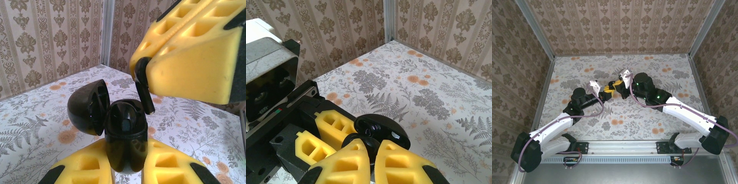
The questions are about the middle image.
Question: Length of the straight line joining the spot at (x=349, y=89) and the earbud at (x=371, y=147)?
Answer: It's about 48.6 cm.

Question: Length of the straight line joining the open lid at (x=384, y=130) and the spot at (x=450, y=23)?
Answer: It's about 58.7 cm.

Question: Length of the straight line joining the spot at (x=383, y=147) and the spot at (x=415, y=41)?
Answer: It's about 73.5 cm.

Question: Length of the straight line joining the spot at (x=481, y=30) and the spot at (x=336, y=168)?
Answer: It's about 60.0 cm.

Question: Who is nearer to the camera, the open lid at (x=384, y=130) or the spot at (x=383, y=147)?
Answer: I'd say the spot at (x=383, y=147).

